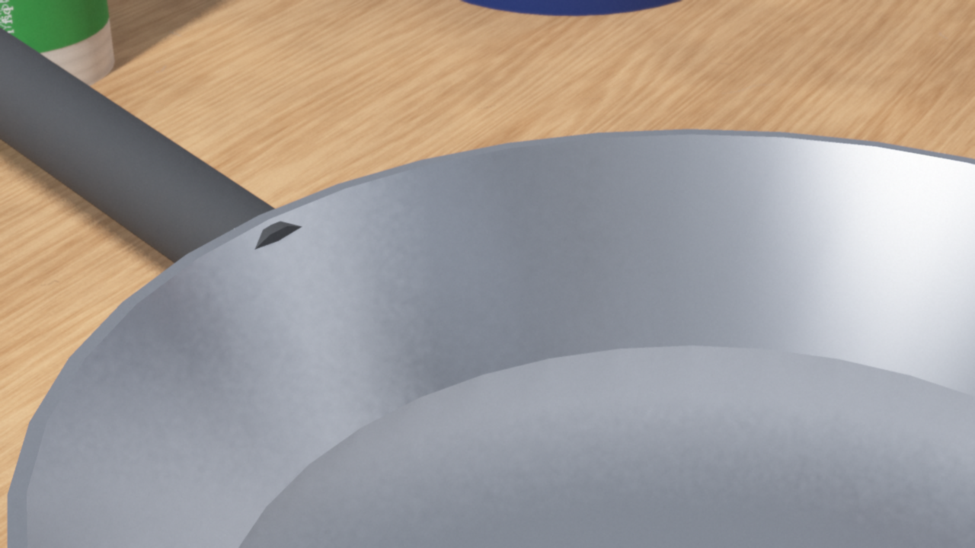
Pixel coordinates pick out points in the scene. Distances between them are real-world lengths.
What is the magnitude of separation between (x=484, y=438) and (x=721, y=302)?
2.65 inches

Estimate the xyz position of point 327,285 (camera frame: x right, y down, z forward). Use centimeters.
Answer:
(-3.4, 0.2, 36.9)

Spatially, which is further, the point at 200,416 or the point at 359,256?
the point at 359,256

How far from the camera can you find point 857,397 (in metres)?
0.375

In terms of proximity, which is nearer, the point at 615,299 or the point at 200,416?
the point at 200,416

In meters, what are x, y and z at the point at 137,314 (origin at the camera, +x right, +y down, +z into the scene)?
(-0.066, 0.008, 0.332)

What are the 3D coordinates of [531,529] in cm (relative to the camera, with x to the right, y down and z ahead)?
(0.8, 4.9, 33.7)

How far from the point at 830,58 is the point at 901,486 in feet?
0.775

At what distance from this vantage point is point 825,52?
0.558 meters

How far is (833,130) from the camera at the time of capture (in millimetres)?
506

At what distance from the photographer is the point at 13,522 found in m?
0.273

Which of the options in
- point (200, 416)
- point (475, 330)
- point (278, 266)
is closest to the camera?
point (200, 416)

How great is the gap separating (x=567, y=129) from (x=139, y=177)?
0.167m

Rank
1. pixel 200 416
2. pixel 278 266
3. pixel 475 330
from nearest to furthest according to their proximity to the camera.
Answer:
pixel 200 416 → pixel 278 266 → pixel 475 330

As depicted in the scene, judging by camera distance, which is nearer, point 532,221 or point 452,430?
point 452,430

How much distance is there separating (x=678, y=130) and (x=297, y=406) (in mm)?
109

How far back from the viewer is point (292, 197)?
0.473 meters

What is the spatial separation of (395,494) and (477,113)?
0.645ft

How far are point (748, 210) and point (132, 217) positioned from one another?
0.136 metres

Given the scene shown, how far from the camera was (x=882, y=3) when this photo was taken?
1.958ft

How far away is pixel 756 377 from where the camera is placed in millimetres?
383

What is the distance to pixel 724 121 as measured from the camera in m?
0.513

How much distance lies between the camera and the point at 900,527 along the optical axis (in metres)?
0.335
